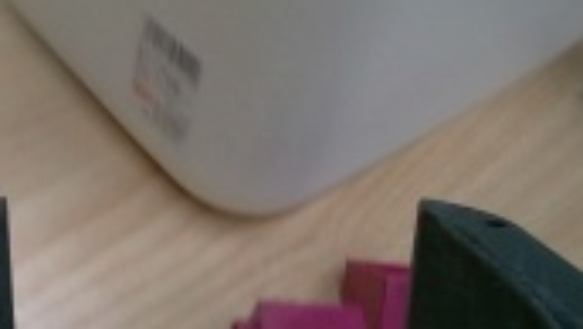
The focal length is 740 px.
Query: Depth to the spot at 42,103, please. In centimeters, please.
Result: Estimated at 25.7 centimeters.
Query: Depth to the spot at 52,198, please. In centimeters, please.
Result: Estimated at 23.2 centimeters.
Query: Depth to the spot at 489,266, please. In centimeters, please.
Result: Estimated at 8.8 centimeters.
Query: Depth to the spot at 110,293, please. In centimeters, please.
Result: Estimated at 21.6 centimeters.
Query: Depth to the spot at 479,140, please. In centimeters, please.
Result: Estimated at 31.5 centimeters.
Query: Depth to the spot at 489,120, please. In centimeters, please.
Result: Estimated at 32.5 centimeters.
